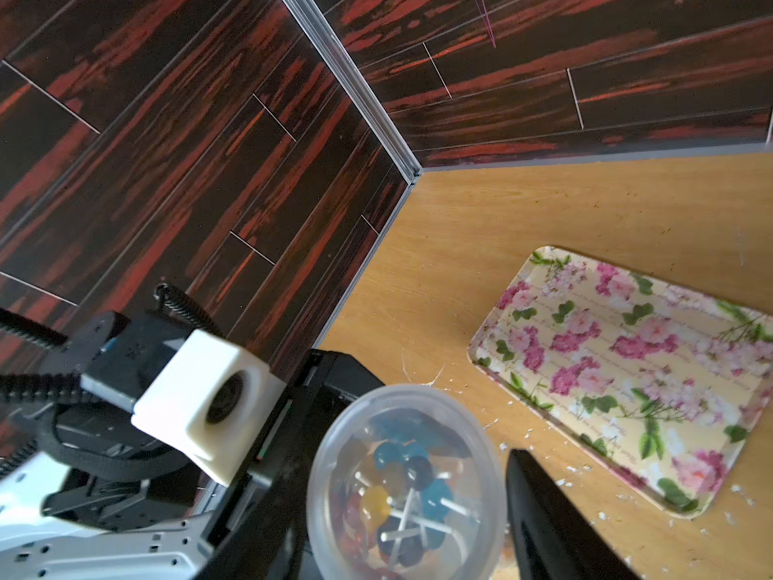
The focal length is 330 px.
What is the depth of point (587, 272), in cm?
47.2
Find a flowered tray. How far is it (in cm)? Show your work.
Pixel: (648, 367)
Edge pixels: (578, 442), (675, 285)
Apparent size = √((675 − 578)² + (442 − 285)²) = 185 px
True size ≈ 21.2 cm
Distance = focal length × true size ÷ apparent size = 330 × 21.2 ÷ 185 = 37.8 cm
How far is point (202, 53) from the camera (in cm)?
57.0
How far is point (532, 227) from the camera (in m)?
0.57
